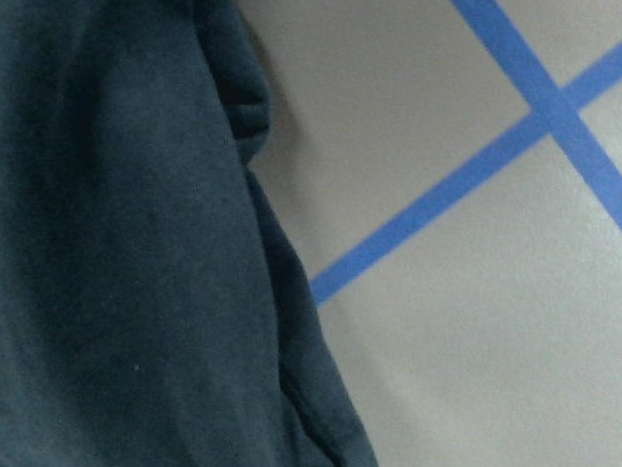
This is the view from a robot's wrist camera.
(1) Farther one, pixel (379, 187) or pixel (206, 347)? Answer in a sentence.
Solution: It would be pixel (379, 187).
(2) Taking 9 centimetres as the threshold, is pixel (282, 84) beyond it from the camera? Answer yes or no.
Solution: Yes
(3) From the camera, how far is pixel (577, 13)? Tell me briefly.
Solution: Depth: 17.5 centimetres.
(4) Depth estimate for pixel (420, 199), please. Tell me briefly.
Solution: 19.7 centimetres.
(5) depth from camera for pixel (391, 280)
Tell me briefly.
Solution: Maybe 20.8 centimetres.
(6) Are the camera and pixel (595, 162) more than 25 centimetres apart? Answer yes or no.
Solution: No
(7) Checking: how far is pixel (391, 280) from pixel (206, 347)? Answer in a sentence.
Solution: I get 8.1 centimetres.
